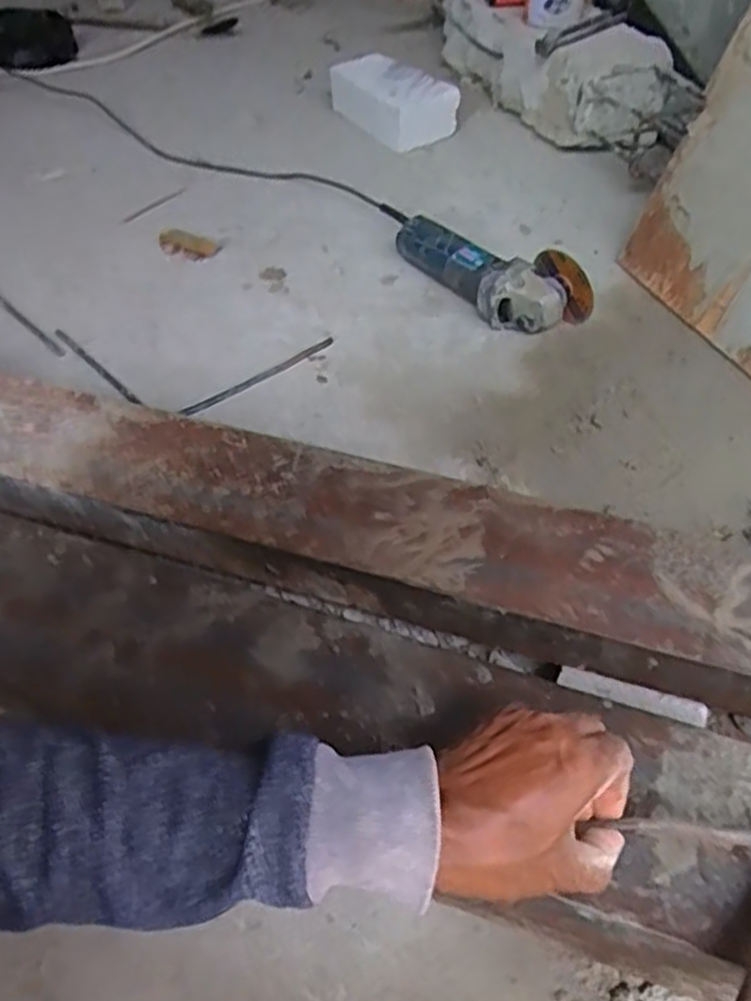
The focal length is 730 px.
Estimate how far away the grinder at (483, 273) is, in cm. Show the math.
Edge pixels: (396, 251), (594, 300)
Actual size ≈ 25.6 cm
Size in pixels = √((594 − 396)² + (300 − 251)²) = 204 px
Distance = focal length × actual size / size in pixels = 730 × 25.6 / 204 = 91.6 cm
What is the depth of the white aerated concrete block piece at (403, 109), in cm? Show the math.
Edge pixels: (329, 73), (456, 129)
Actual size ≈ 23.4 cm
Size in pixels = √((456 − 329)² + (129 − 73)²) = 139 px
Distance = focal length × actual size / size in pixels = 730 × 23.4 / 139 = 122.9 cm
